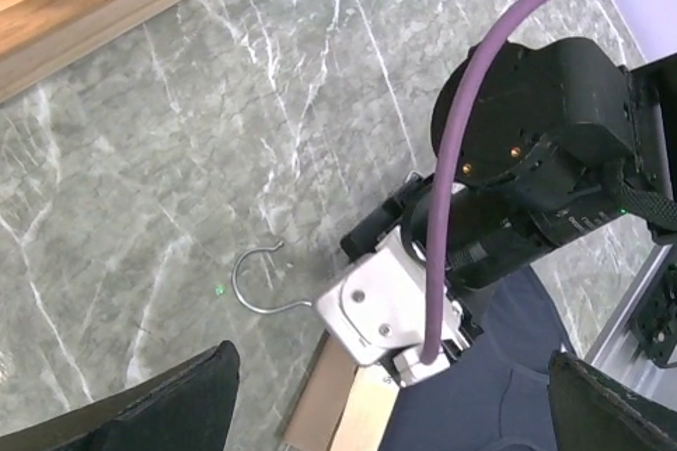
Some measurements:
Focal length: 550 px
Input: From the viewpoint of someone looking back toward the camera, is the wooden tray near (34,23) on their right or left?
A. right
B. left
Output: A
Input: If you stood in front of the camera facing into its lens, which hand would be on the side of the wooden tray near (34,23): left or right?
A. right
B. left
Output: A
